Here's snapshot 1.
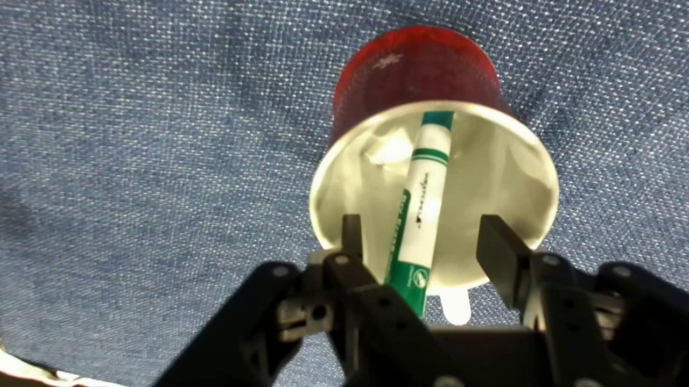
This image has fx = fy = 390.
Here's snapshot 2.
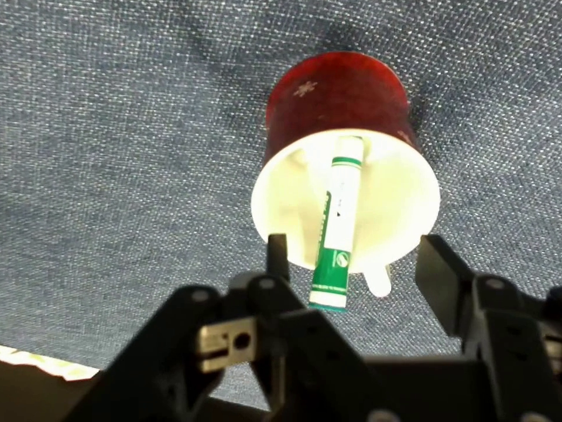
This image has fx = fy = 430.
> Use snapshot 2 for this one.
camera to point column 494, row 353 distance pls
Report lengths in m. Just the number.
0.089
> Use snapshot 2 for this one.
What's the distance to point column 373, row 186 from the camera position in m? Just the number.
0.226
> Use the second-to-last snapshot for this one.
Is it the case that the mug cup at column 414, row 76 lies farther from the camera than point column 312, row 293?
yes
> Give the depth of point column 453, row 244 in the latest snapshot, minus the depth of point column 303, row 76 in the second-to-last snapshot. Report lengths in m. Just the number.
0.138
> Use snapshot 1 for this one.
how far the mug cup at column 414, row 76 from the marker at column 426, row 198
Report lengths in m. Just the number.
0.048
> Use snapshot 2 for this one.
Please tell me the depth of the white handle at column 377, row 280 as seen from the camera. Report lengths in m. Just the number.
0.244
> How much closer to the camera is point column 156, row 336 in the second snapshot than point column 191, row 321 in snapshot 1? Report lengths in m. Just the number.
0.251
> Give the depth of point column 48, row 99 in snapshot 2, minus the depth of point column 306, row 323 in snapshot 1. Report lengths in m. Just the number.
0.162
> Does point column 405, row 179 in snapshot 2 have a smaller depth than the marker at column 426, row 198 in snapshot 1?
no
